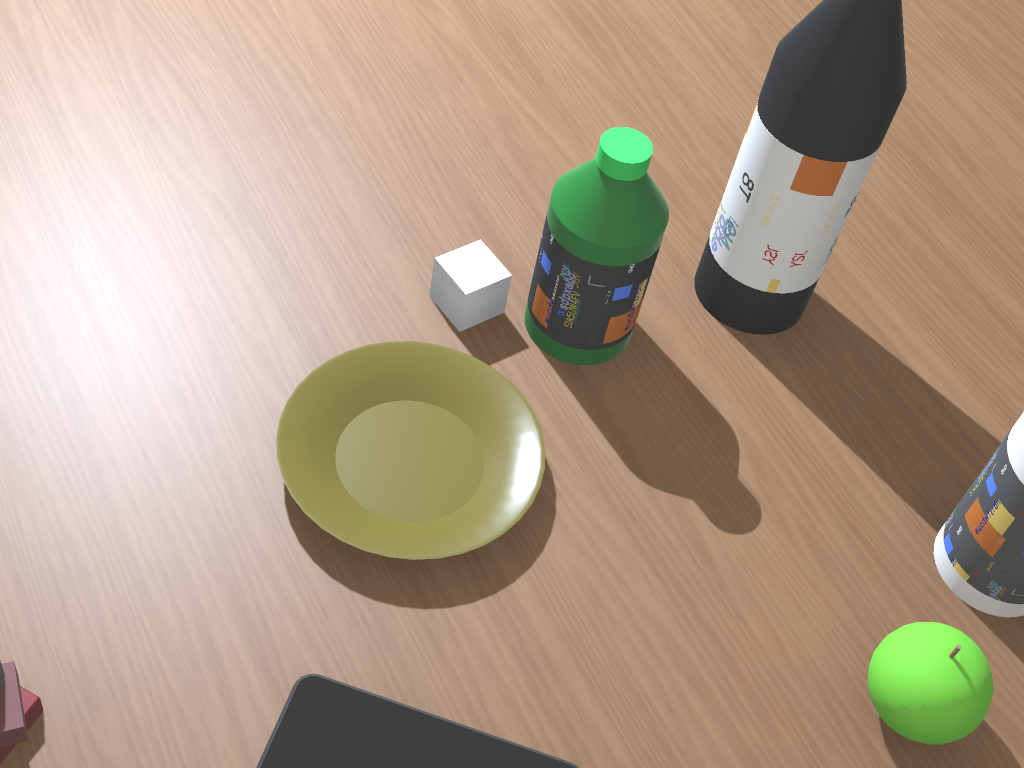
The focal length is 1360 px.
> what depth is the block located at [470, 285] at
32.6 inches
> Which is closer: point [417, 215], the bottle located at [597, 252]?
The bottle located at [597, 252]
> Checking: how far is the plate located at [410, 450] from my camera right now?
30.8 inches
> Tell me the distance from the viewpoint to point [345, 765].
25.8 inches
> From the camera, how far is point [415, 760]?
26.0 inches
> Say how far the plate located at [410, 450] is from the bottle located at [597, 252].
6.1 inches
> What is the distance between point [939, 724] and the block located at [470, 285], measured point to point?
14.3 inches
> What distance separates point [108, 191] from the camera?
34.7 inches
